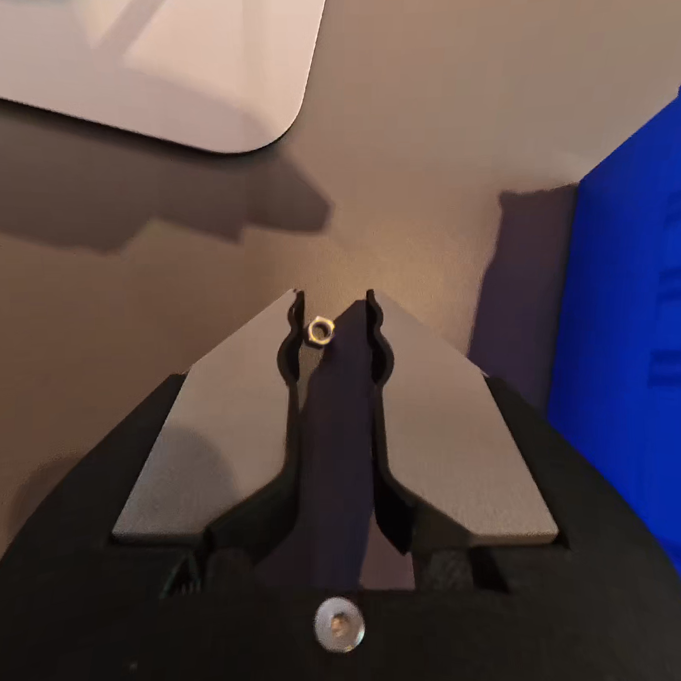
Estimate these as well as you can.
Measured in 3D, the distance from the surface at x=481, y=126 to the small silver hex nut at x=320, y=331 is 11.1 cm.
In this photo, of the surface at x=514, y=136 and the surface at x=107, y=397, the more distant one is the surface at x=514, y=136.
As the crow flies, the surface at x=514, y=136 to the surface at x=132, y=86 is 15.2 cm.
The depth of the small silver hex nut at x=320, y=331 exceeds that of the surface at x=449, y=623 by 10.7 cm.
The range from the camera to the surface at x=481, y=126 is 17.7 cm.
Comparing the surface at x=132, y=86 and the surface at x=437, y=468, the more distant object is the surface at x=132, y=86.
